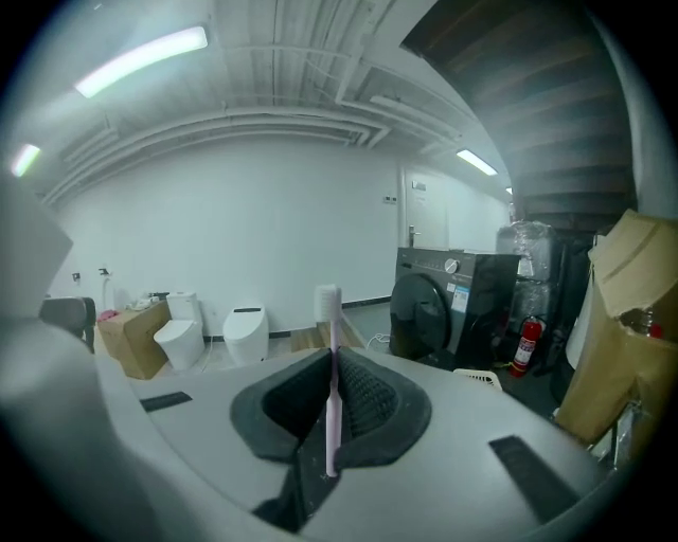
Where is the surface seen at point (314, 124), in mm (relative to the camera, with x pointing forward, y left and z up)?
(1384, 229, 1539)

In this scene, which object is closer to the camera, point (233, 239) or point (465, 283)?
point (465, 283)

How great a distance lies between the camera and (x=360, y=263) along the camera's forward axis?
6.767ft

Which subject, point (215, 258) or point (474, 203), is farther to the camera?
point (474, 203)

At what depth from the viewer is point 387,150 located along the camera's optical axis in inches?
77.21

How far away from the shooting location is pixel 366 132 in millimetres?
1545

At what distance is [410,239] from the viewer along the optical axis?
2.23 m

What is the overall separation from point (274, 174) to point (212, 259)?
121.5cm

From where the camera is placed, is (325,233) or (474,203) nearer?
(325,233)

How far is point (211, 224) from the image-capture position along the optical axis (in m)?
1.51

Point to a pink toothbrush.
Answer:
(332, 392)

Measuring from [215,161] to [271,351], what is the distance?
7.595 ft

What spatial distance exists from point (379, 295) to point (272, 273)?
1.46m

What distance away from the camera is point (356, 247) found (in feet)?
6.62

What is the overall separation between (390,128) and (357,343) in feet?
7.76

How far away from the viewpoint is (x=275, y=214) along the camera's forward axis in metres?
1.70

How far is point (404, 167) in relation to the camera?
2064mm

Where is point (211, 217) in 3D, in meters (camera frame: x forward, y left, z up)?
(1.501, 1.398, 0.556)
